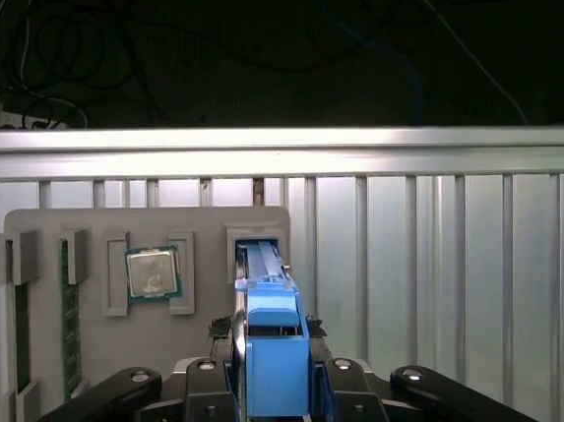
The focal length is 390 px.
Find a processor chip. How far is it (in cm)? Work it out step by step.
Location: (152, 272)
Endpoints: (126, 276), (178, 270)
Apparent span = sqrt((178 - 126)^2 + (276 - 270)^2) = 52 px
Actual span: about 3.6 cm
Depth = focal length * actual span / apparent span = 390 * 3.6 / 52 = 27.0 cm
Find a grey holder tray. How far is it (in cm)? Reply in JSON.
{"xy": [146, 230], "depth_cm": 27.8}
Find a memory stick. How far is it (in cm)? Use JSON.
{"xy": [68, 315], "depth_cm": 26.2}
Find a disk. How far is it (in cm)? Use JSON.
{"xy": [274, 368], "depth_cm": 12.5}
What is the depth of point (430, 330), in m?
0.303
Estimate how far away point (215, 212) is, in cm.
28.5
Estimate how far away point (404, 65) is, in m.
1.130
